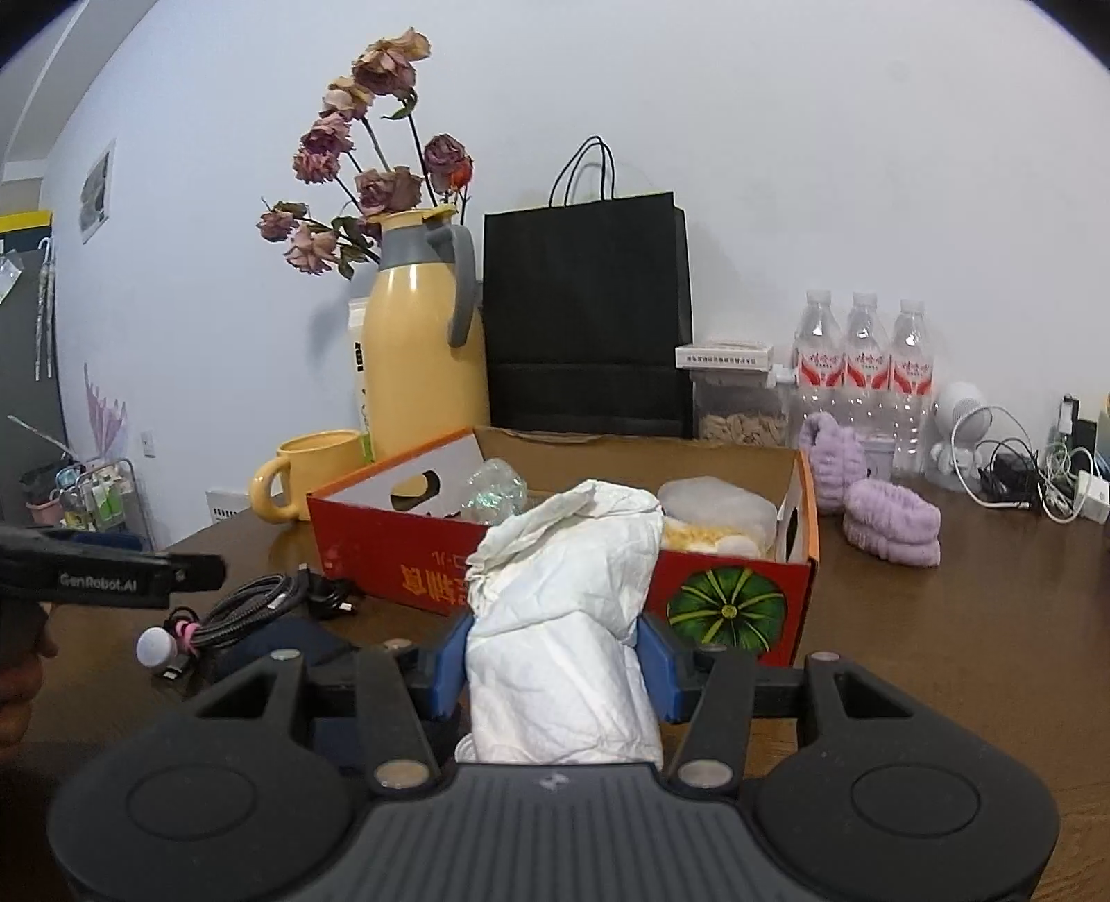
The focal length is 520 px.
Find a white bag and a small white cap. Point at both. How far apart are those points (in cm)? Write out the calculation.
White bag: pixel (556, 581), depth ≈ 12.0 cm
Small white cap: pixel (156, 647), depth ≈ 23.8 cm
Gap across the image ≈ 25.7 cm
Depth gap = 23.8 - 12.0 = 11.8 cm
Distance = √(gap across the image² + depth gap²) = √(25.7² + 11.8²) = 28.3 cm
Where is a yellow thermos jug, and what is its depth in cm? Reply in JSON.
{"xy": [422, 327], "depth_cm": 48.4}
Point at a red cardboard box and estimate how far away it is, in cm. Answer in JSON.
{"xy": [406, 543], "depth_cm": 30.5}
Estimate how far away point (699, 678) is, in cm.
8.9
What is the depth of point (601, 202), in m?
0.52
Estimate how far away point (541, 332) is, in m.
0.61
